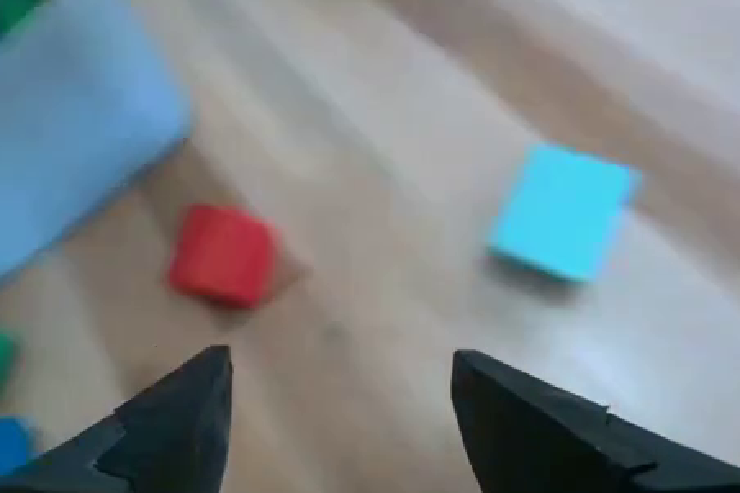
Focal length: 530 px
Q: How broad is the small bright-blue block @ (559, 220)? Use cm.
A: Around 3.1 cm across.
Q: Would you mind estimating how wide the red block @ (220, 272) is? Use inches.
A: I'd say 1.4 in.
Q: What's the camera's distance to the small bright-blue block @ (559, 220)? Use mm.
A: About 156 mm.
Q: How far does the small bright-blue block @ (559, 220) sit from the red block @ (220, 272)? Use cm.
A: It's about 11.0 cm.
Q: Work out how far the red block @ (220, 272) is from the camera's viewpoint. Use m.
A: It's roughly 0.188 m from the lens.
